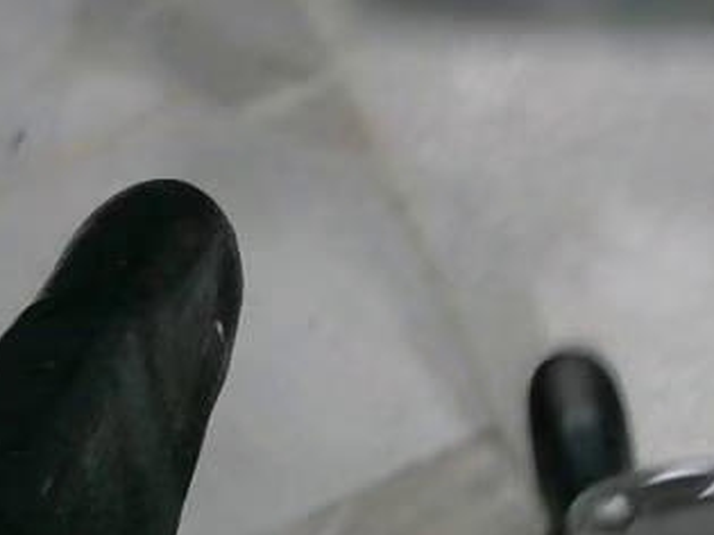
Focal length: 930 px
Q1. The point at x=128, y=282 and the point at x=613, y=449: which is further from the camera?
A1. The point at x=613, y=449

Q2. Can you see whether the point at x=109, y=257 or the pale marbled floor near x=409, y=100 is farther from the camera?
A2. The pale marbled floor near x=409, y=100

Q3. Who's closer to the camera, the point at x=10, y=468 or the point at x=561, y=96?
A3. The point at x=10, y=468

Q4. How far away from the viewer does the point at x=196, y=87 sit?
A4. Approximately 68.7cm

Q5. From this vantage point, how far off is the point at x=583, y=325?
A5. Approximately 64.7cm

